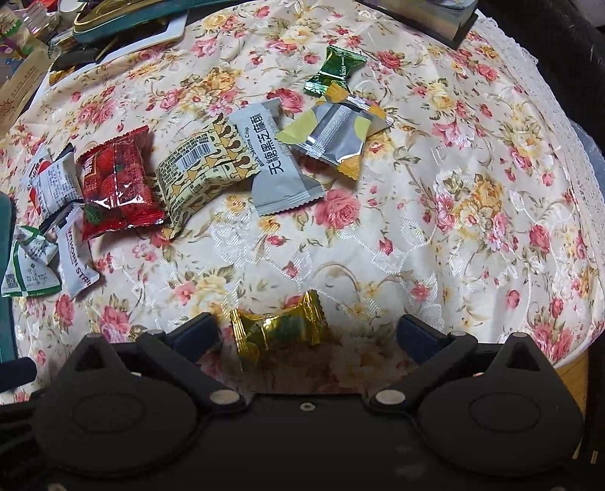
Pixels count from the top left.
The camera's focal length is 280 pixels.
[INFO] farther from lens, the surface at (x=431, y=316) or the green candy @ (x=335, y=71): The green candy @ (x=335, y=71).
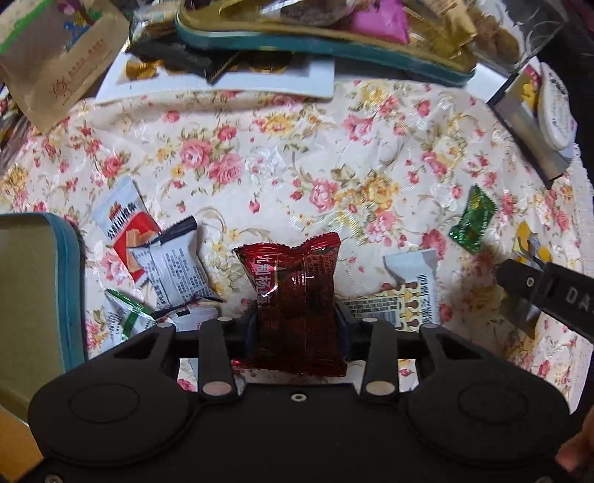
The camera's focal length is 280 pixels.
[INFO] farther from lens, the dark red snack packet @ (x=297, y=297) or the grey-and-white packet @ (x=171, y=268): The grey-and-white packet.
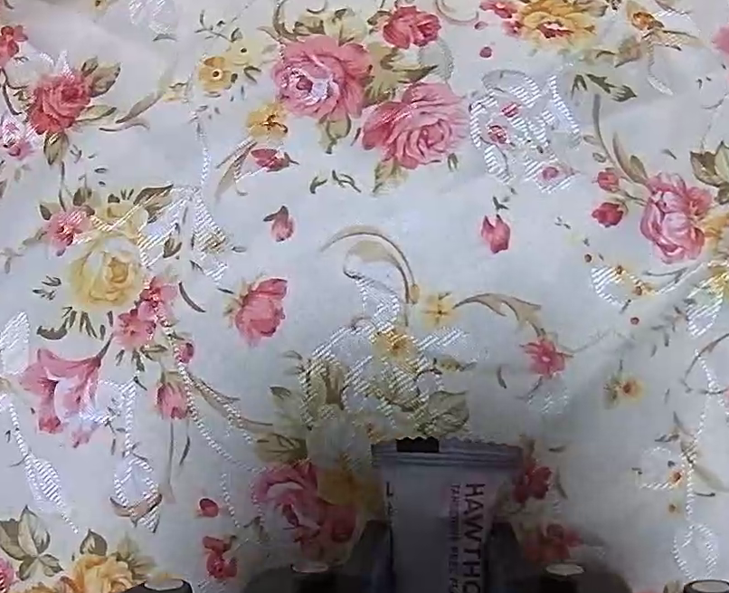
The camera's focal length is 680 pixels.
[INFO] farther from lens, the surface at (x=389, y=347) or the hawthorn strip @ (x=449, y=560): The surface at (x=389, y=347).
